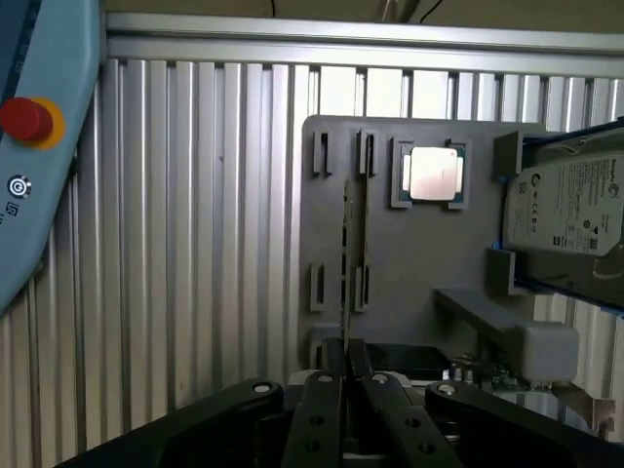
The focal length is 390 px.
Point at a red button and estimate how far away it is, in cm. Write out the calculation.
Position in the image: (24, 119)
Edges: (26, 97), (26, 141)
Apparent span = 141 - 97 = 44 px
True span ~ 2.9 cm
Distance = focal length * true span / apparent span = 390 * 2.9 / 44 = 25.7 cm
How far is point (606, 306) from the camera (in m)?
0.217
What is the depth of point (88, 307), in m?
0.330
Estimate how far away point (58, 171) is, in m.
0.283
